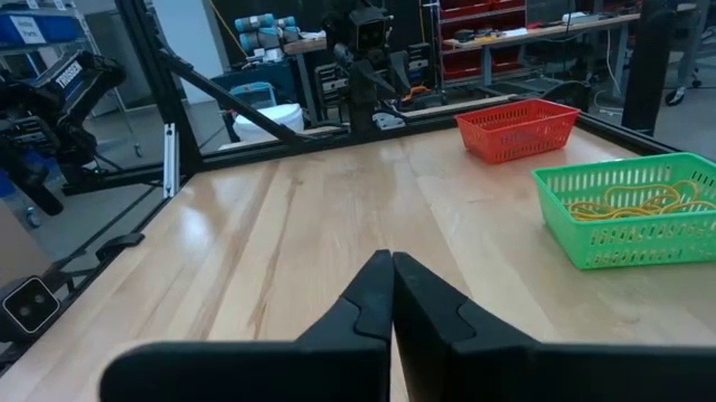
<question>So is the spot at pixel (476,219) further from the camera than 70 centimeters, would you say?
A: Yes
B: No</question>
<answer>B</answer>
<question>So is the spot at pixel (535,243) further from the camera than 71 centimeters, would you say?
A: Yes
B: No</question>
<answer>B</answer>
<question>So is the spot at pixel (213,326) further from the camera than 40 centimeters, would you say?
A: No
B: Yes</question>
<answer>A</answer>
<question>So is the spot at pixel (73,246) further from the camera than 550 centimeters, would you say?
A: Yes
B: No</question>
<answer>B</answer>
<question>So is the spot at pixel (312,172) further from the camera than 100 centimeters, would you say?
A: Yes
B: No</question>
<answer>B</answer>
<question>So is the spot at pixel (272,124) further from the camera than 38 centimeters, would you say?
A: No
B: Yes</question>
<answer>B</answer>
